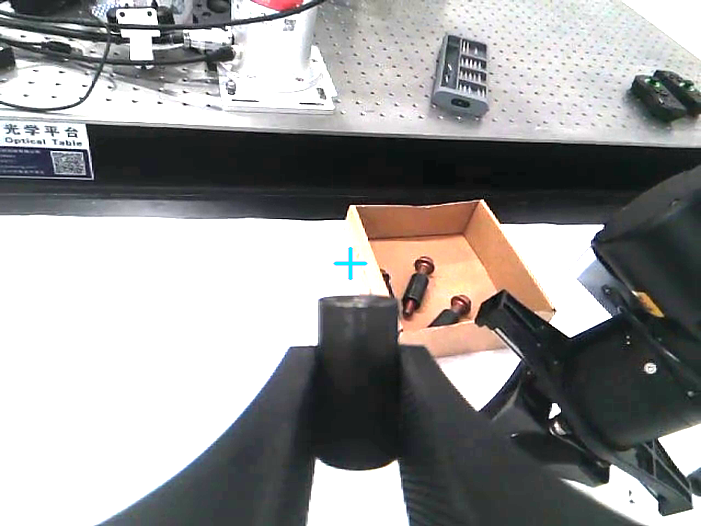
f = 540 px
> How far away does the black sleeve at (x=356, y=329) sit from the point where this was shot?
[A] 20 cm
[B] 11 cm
B
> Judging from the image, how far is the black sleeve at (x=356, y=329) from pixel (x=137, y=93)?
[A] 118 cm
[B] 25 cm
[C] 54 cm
C
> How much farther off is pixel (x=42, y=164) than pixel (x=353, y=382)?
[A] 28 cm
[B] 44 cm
B
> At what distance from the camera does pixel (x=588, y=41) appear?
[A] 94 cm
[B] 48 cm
A
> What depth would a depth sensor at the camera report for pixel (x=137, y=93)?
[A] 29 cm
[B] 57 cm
B
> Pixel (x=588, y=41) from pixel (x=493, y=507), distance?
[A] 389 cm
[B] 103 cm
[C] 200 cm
B
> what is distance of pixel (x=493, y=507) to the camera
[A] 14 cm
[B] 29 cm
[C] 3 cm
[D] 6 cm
D
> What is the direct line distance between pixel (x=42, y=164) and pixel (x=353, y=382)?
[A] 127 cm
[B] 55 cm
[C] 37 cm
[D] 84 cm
B
